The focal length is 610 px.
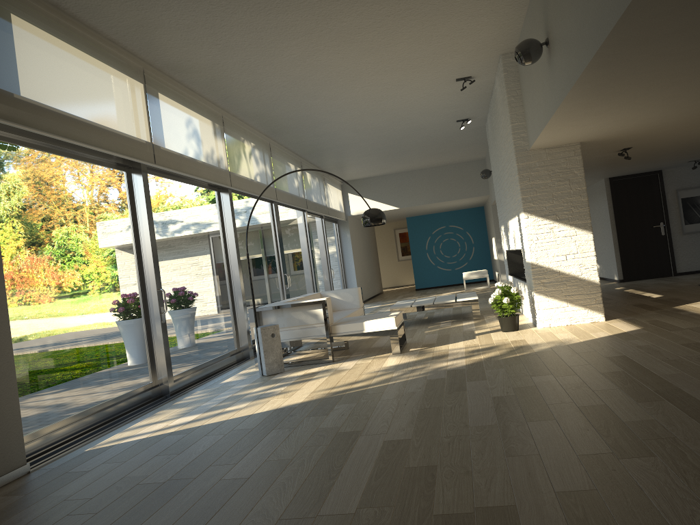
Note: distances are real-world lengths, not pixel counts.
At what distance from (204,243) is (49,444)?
309 centimetres

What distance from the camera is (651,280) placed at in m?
10.8

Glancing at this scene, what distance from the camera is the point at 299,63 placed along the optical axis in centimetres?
615

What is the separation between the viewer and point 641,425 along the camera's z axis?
2896 millimetres

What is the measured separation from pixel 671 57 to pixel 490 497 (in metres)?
2.95

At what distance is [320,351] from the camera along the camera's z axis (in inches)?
278

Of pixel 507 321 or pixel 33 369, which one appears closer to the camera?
pixel 33 369

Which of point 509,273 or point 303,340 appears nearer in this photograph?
point 303,340

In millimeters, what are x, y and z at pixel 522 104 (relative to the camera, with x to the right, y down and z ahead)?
(1896, -1652, 6658)

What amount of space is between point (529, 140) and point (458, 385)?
3316mm

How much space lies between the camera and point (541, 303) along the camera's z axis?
6.63 meters

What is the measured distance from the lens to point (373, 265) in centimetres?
1812

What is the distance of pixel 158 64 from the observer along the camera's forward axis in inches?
223

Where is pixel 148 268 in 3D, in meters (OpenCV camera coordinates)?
(-1.81, 0.12, 5.46)

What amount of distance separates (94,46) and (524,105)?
14.0ft

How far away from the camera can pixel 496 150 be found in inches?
348

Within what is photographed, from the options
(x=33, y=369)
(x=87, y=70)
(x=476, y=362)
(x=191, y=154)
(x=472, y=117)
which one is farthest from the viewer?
(x=472, y=117)

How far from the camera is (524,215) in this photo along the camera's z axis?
6657 millimetres

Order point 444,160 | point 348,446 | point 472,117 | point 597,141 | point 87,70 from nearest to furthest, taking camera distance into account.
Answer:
point 348,446
point 87,70
point 597,141
point 472,117
point 444,160

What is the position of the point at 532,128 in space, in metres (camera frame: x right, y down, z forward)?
(1.87, -1.29, 6.22)

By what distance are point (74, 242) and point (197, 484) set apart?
2.47 meters

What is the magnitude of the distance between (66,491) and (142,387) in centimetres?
220

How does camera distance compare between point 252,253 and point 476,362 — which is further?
point 252,253
